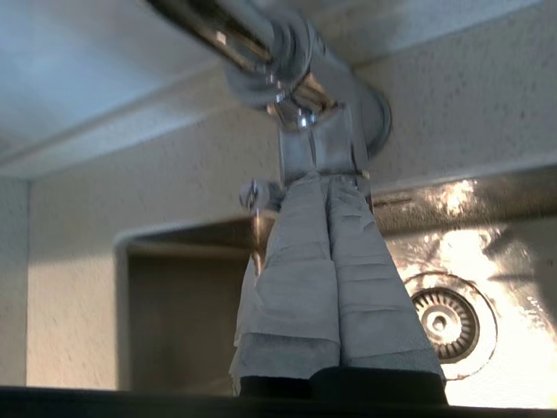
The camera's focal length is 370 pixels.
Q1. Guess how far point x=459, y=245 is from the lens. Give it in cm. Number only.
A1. 42.1

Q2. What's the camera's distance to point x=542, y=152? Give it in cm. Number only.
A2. 19.7

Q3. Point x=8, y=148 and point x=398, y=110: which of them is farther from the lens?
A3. point x=8, y=148

